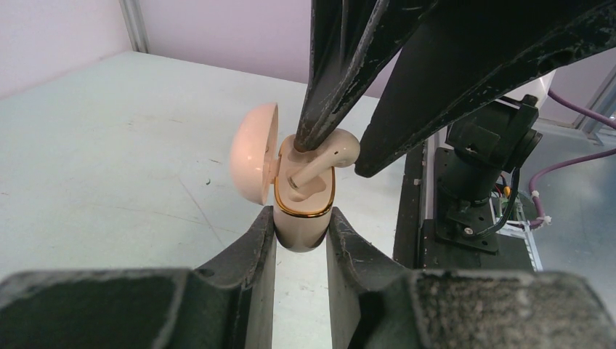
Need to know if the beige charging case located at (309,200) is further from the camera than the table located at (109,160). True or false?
False

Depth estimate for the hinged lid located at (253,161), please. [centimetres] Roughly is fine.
10

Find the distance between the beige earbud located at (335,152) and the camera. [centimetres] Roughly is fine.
12

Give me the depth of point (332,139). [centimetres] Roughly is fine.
12

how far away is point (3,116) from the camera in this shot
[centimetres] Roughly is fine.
51

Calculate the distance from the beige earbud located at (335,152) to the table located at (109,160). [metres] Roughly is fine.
0.44

